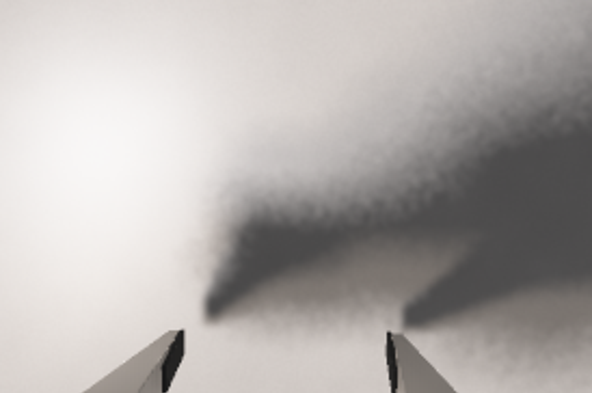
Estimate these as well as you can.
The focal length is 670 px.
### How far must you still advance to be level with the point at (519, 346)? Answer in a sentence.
The gripper's remaining advance to be level with the point at (519, 346) is 0.6 cm.

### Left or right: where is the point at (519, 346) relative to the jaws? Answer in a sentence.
In the photo, the point at (519, 346) is found to the right of the gripper.

